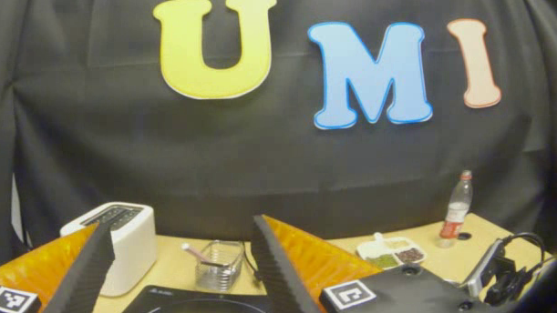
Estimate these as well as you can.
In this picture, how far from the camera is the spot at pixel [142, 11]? The spot at pixel [142, 11] sits about 68.7 centimetres away.
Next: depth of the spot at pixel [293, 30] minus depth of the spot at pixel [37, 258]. Approximately 65.5 centimetres.
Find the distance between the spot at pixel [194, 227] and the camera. I'd say 78.5 centimetres.
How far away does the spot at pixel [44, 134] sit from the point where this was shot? I'd estimate 67.6 centimetres.
